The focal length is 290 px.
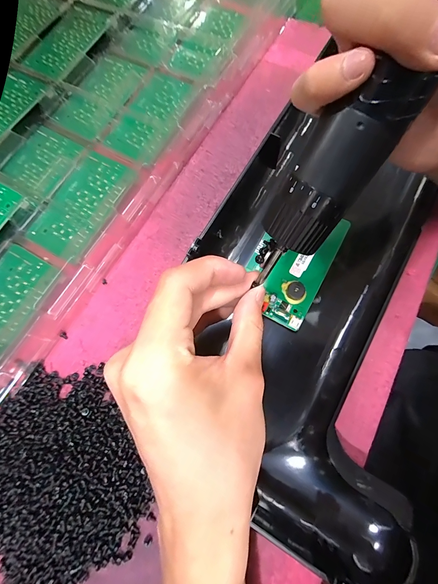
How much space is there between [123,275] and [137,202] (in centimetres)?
6.7

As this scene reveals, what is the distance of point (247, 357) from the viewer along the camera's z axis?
144mm

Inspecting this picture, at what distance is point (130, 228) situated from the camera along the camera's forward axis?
0.857 feet

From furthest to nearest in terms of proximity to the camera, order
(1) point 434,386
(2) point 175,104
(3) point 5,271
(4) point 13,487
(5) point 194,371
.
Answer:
1. (1) point 434,386
2. (2) point 175,104
3. (3) point 5,271
4. (4) point 13,487
5. (5) point 194,371

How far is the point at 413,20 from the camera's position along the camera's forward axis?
87mm

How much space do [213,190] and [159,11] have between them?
0.249 m

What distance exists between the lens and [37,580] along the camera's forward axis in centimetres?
19.0

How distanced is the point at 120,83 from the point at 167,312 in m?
0.313

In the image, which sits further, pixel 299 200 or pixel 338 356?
pixel 338 356

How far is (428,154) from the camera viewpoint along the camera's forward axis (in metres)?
0.151

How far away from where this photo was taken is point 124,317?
0.243 metres

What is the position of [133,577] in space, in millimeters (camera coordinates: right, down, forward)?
(-56, 187, 191)

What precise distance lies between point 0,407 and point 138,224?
0.607 ft

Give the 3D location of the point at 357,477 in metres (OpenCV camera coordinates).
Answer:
(0.088, 0.118, 0.184)

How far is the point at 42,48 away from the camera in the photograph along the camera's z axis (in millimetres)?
314

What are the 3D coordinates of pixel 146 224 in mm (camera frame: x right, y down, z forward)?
(-68, -63, 265)

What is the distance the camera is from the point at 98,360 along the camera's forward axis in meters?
0.233

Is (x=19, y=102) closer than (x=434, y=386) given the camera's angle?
Yes

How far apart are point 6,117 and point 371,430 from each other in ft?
1.414

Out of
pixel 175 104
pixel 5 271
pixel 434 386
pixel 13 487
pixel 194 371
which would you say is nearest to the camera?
pixel 194 371

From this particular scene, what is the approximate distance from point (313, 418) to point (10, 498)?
0.693 ft

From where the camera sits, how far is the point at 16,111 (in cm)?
28.7

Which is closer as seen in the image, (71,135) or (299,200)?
(299,200)
